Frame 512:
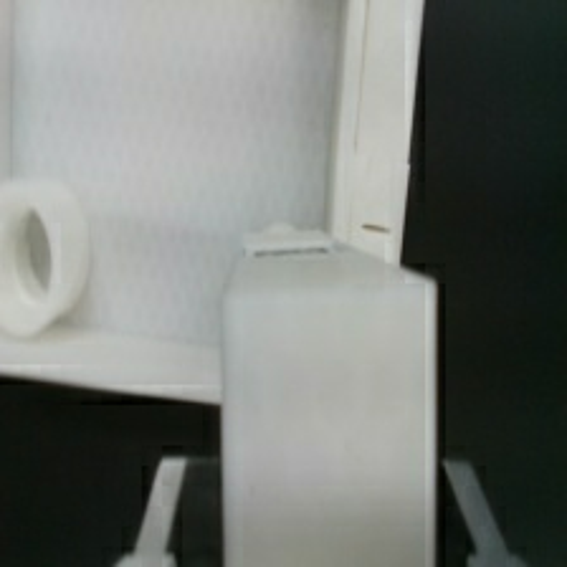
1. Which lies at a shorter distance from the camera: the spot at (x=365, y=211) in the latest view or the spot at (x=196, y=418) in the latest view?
The spot at (x=365, y=211) in the latest view.
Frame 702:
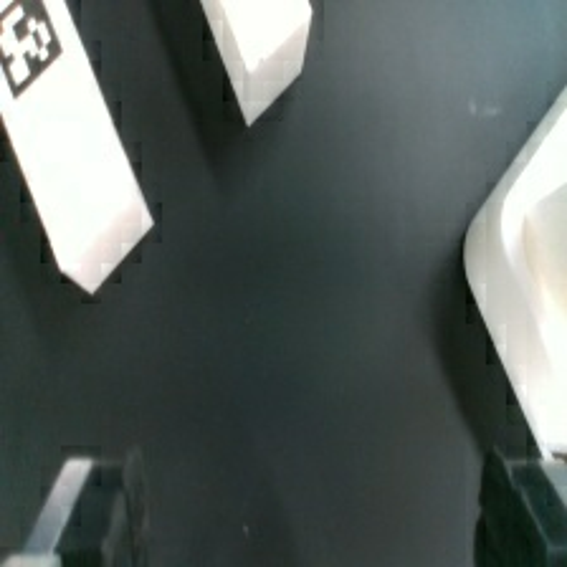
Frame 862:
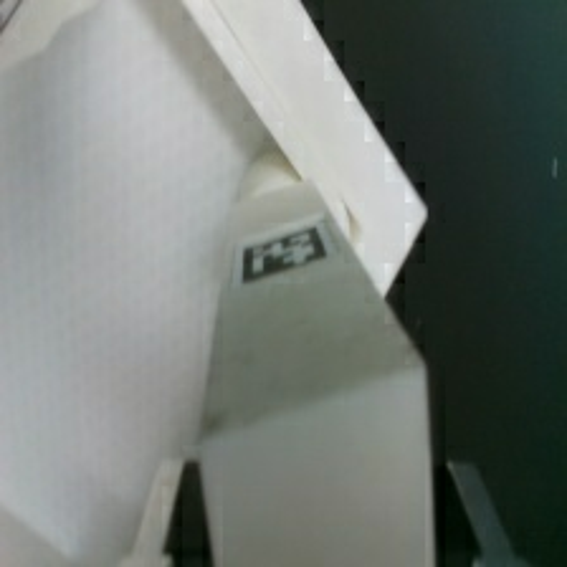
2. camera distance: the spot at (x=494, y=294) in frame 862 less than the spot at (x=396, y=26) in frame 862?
No.
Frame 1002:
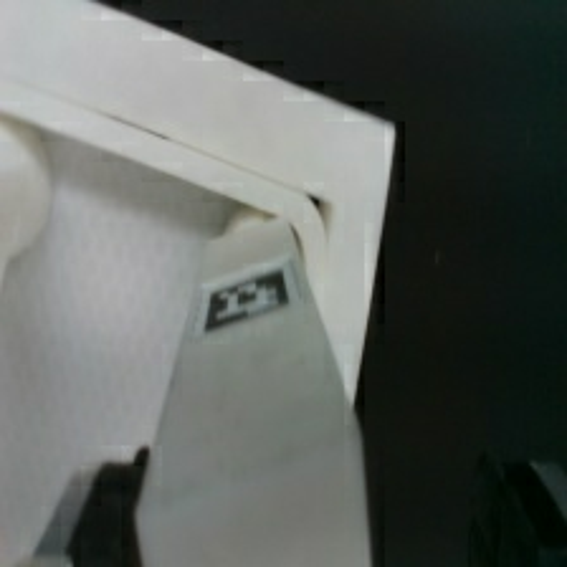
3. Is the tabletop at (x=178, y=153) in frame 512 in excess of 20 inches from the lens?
No.
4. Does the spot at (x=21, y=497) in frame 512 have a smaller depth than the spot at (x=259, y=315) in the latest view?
No.
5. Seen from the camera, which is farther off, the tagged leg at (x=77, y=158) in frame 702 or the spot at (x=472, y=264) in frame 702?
The spot at (x=472, y=264) in frame 702.
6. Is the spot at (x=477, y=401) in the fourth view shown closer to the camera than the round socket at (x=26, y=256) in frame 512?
No.
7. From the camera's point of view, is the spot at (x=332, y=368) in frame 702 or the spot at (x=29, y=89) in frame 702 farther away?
The spot at (x=332, y=368) in frame 702.
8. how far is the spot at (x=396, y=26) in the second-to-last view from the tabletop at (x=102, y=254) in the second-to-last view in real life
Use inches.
5.7 inches.
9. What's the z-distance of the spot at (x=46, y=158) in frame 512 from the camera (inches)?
7.0 inches.
